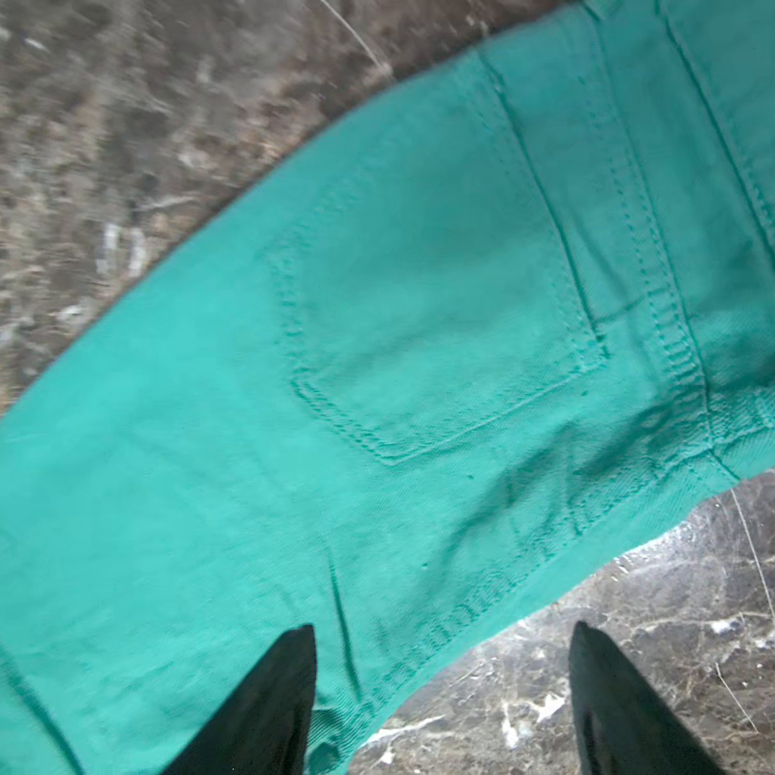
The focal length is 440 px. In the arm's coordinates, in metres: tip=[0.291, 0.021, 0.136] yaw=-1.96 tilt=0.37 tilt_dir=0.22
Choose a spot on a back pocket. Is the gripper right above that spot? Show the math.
Back pocket: at (436, 324)
Going straight down, the gripper lands at: (494, 463)
Error right in the image ≈ -0.029 m
Error up in the image ≈ 0.063 m
Image right, in the arm's axes = (cos(yaw), sin(yaw)) = (cos(-1.96), sin(-1.96)) = (-0.379, -0.925)
Image up, in the arm's axes = (-sin(yaw), cos(yaw)) = (0.925, -0.379)
Move = error right * image right + error up * image up = -0.029 * (-0.379, -0.925) + 0.063 * (0.925, -0.379) = (0.069, 0.003) m
Goal = tip + move = (0.291, 0.021) + (0.069, 0.003) = (0.360, 0.024) m
Length of the move = sqrt(0.069^2 + 0.003^2) = 0.069 m
Lined up (within 0.02 m)? 0.069 >= 0.02, so no
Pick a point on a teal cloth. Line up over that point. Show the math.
Teal cloth: at (587, 281)
Going straight down, the gripper lands at: (494, 463)
Error right in the image ≈ 0.039 m
Error up in the image ≈ 0.081 m
Image right, in the arm's axes = (cos(yaw), sin(yaw)) = (cos(-1.96), sin(-1.96)) = (-0.379, -0.925)
Image up, in the arm's axes = (-sin(yaw), cos(yaw)) = (0.925, -0.379)
Move = error right * image right + error up * image up = 0.039 * (-0.379, -0.925) + 0.081 * (0.925, -0.379) = (0.060, -0.067) m
Goal = tip + move = (0.291, 0.021) + (0.060, -0.067) = (0.351, -0.046) m
Length of the move = sqrt(0.060^2 + (-0.067)^2) = 0.090 m
Lined up to begin with (within 0.02 m)? 0.090 >= 0.02, so no
